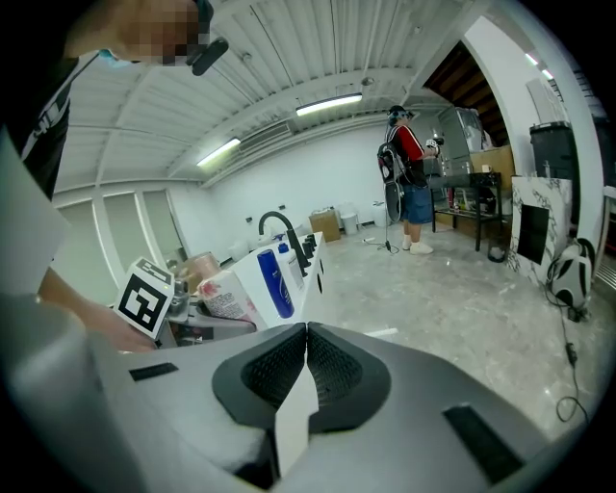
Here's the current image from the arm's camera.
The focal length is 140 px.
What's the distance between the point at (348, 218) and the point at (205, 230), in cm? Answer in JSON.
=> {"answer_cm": 391.7}
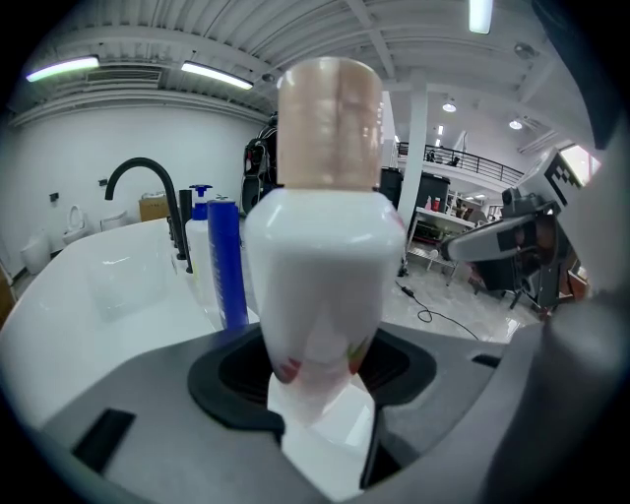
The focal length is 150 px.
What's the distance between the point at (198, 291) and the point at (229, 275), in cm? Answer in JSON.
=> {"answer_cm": 20.8}
